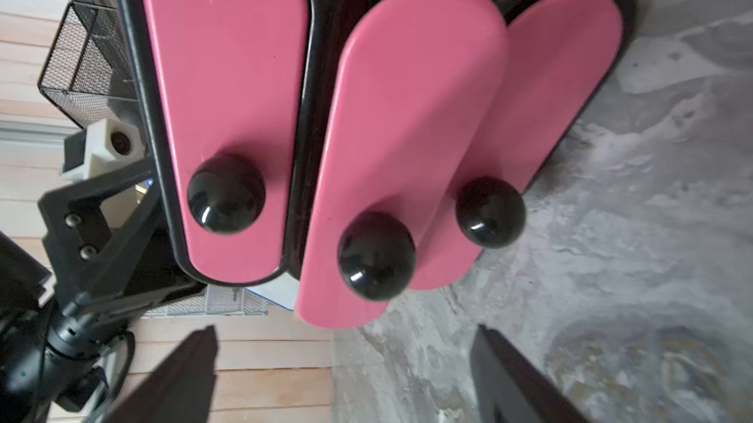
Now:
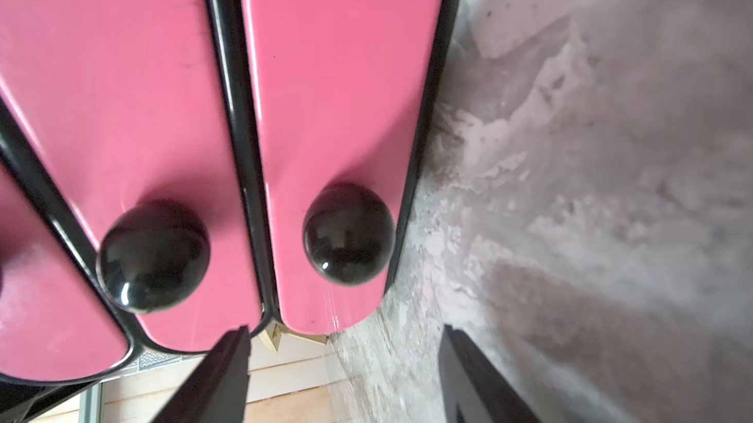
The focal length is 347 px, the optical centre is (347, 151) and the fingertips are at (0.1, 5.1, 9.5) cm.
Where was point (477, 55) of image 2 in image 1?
[618, 89]
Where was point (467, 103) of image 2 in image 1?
[600, 120]
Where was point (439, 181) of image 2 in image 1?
[556, 173]
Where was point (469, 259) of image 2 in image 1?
[579, 227]
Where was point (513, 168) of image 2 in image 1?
[638, 164]
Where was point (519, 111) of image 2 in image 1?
[651, 129]
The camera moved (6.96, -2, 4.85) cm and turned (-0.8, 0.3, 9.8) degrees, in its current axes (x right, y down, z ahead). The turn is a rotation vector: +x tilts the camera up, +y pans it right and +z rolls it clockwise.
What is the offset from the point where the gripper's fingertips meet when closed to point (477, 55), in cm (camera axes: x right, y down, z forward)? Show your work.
Same point in image 1: (618, 89)
Lens distortion: small
Corrected for the turn = (618, 89) rotated by (0.8, -0.3, -9.8) degrees = (601, 39)
Parallax in x = 601 − 477 = 124 px
Pixels from centre = 601 − 347 = 254 px
Depth = (focal length × move right − pixels from centre × move ahead) ÷ parallax = (347 × 6.96 − 254 × 4.85) ÷ 124 = (2415.12 − 1231.9) ÷ 124 = 1183.22 ÷ 124 = 9.5 cm
Right of the camera ≈ 3.6 cm
Down from the camera ≈ -2.5 cm
Offset = (right, down, depth) − fingertips = (3.6, -2.5, 9.5) − (0.1, 5.1, 9.5) = (3.5, -7.6, 0.0) cm
Between the fingers? no
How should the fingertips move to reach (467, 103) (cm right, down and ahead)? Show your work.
Same point in image 1: (600, 120)
Lens distortion: small
Corrected for the turn = (600, 120) rotated by (0.8, -0.3, -9.8) degrees = (588, 73)
Parallax in x = 588 − 467 = 121 px
Pixels from centre = 588 − 347 = 241 px
Depth = (focal length × move right − pixels from centre × move ahead) ÷ parallax = (347 × 6.96 − 241 × 4.85) ÷ 121 = (2415.12 − 1168.85) ÷ 121 = 1246.27 ÷ 121 = 10.3 cm
Right of the camera = (x − centre x) × depth ÷ focal length = (467 − 347) × 10.3 ÷ 347 = 3.6 cm
Down from the camera = (y − centre y) × depth ÷ focal length = (103 − 151) × 10.3 ÷ 347 = -1.4 cm
Offset = (right, down, depth) − fingertips = (3.6, -1.4, 10.3) − (0.1, 5.1, 9.5) = (3.5, -6.5, 0.8) cm
Between the fingers? no
